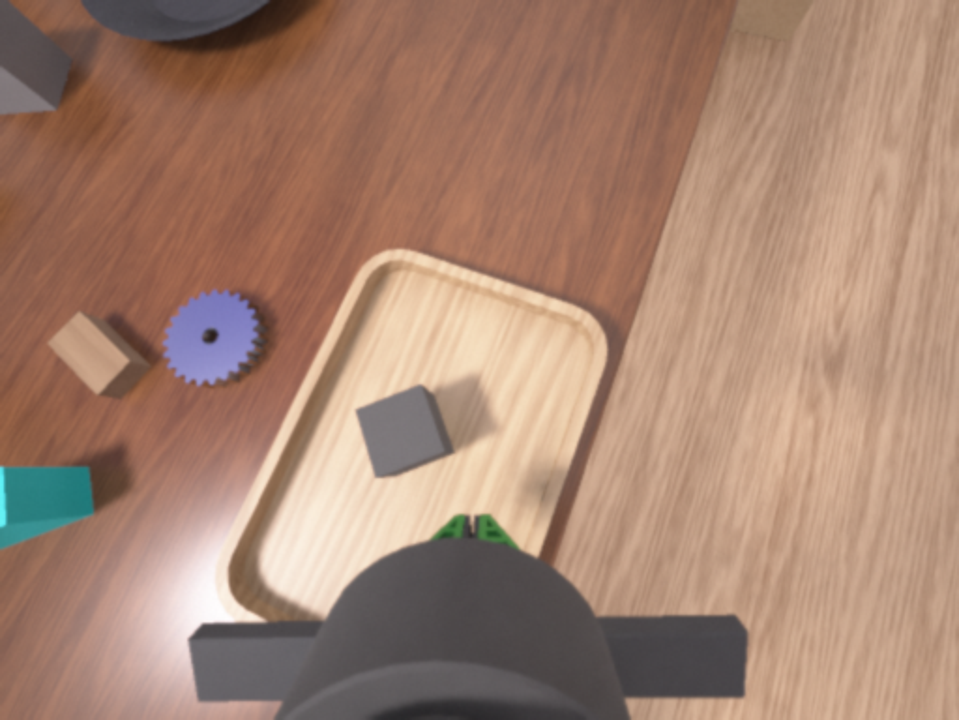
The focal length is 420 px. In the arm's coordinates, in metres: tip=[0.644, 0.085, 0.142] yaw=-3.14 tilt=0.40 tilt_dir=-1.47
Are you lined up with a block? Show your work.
Block: at (403, 432)
Spot straight below the gripper: (486, 515)
Offset right in the image ≈ -0.032 m
Offset up in the image ≈ 0.038 m
Image right, in the arm's axes = (cos(yaw), sin(yaw)) = (cos(-3.14), sin(-3.14)) = (-1.000, -0.002)
Image up, in the arm's axes = (-sin(yaw), cos(yaw)) = (0.002, -1.000)
Move = offset right * image right + offset up * image up = -0.032 * (-1.000, -0.002) + 0.038 * (0.002, -1.000) = (0.032, -0.038) m
New position = tip + move = (0.644, 0.085) + (0.032, -0.038) = (0.676, 0.047) m
Distance to move = sqrt(0.032^2 + (-0.038)^2) = 0.050 m
Lined up (within 0.02 m)? 0.050 >= 0.02, so no
